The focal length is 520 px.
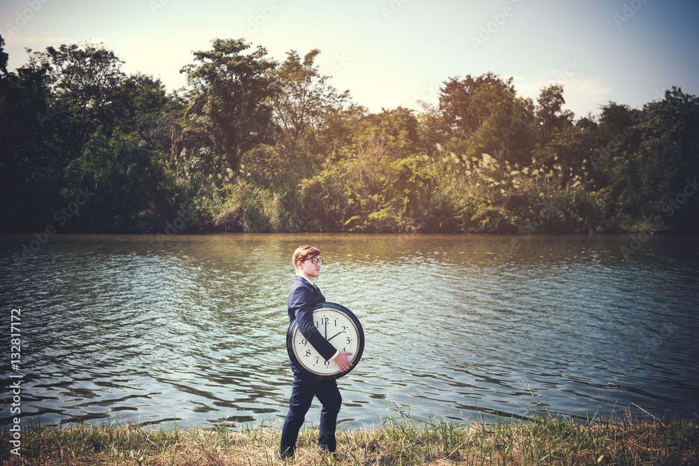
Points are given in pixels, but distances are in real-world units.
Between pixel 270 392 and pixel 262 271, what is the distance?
12265 mm

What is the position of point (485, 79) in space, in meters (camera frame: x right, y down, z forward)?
(16.77, -18.88, 64.44)

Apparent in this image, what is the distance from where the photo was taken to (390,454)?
459 centimetres

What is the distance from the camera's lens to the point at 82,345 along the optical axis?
9445 mm

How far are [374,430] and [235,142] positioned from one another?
42717mm

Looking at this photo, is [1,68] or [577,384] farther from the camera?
[1,68]

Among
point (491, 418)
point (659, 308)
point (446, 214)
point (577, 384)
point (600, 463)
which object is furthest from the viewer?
point (446, 214)

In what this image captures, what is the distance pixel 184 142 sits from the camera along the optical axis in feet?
151

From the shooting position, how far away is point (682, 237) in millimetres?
34688

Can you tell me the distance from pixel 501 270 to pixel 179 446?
54.6 ft

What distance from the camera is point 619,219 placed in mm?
40625

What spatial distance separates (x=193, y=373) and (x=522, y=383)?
4.92 metres

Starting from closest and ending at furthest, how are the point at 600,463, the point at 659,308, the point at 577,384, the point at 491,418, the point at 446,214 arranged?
1. the point at 600,463
2. the point at 491,418
3. the point at 577,384
4. the point at 659,308
5. the point at 446,214

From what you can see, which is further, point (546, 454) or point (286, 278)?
point (286, 278)

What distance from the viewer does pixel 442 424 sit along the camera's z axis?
5.84 metres

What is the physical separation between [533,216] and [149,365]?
109ft

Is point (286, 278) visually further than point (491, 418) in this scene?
Yes

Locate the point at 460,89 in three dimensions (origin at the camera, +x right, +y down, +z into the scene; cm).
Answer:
(1375, -1767, 6444)

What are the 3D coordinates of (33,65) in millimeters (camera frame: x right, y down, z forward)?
(-26200, -13896, 43281)

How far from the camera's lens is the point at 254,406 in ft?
21.7

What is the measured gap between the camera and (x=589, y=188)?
44562mm

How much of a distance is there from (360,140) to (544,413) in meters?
36.1

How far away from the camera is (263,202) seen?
38.3m
